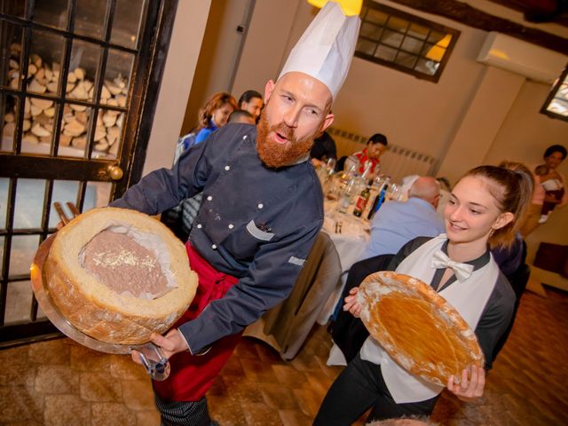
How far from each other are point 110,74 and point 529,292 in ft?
24.7

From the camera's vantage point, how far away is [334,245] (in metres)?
2.68

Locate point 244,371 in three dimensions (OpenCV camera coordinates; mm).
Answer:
(-294, 1177, 2676)

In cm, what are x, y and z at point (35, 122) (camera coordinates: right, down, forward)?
(-195, -71, 283)

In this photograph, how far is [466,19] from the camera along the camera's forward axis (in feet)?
21.9

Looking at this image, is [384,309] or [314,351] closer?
[384,309]

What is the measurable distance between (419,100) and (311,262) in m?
5.82

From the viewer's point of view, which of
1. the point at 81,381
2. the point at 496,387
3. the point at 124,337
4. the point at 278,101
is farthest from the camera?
the point at 496,387

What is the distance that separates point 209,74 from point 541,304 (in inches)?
271

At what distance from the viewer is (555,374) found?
13.6 feet

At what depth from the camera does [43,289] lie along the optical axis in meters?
1.06

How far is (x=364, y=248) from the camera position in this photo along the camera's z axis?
2939 mm

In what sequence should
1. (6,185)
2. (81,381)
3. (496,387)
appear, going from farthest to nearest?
(496,387), (6,185), (81,381)

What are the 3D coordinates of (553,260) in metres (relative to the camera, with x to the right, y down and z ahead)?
(5.42, 0.96, 7.25)

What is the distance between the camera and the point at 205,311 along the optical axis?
1297 mm

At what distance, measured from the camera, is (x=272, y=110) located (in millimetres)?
1364

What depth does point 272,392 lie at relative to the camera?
8.48 ft

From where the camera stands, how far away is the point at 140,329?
1.05 meters

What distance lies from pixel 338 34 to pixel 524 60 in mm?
7102

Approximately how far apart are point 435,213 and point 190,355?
2266mm

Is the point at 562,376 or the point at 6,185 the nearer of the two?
the point at 6,185

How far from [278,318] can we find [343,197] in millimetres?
1294

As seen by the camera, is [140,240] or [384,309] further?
[384,309]
